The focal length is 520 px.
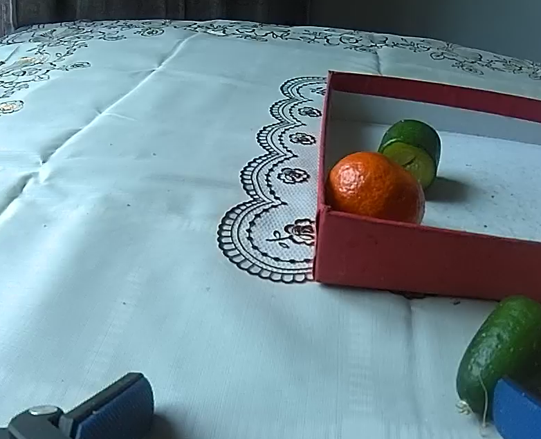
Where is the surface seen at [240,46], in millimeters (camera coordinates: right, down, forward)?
(-33, -175, 502)

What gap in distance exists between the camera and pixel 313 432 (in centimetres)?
14.4

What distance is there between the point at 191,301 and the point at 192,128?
162mm

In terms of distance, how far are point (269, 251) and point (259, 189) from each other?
2.13 inches

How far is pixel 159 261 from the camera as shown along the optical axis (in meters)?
0.211

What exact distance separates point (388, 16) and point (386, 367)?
119.8cm

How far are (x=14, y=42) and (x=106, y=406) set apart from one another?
23.61 inches

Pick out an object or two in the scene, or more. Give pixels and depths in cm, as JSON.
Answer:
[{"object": "embroidered tablecloth", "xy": [63, 232], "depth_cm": 22.6}]

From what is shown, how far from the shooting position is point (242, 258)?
0.713 feet

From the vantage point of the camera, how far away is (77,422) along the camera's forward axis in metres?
0.099

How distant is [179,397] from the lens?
0.154 m

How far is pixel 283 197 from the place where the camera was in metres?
0.262

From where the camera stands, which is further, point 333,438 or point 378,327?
point 378,327

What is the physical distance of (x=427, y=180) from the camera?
0.255 meters

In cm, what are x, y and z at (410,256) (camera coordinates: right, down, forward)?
(5.2, 1.4, 18.8)

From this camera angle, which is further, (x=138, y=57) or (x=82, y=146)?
(x=138, y=57)

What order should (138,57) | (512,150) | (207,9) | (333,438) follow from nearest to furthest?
(333,438) < (512,150) < (138,57) < (207,9)

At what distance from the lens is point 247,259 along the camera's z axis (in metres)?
0.216
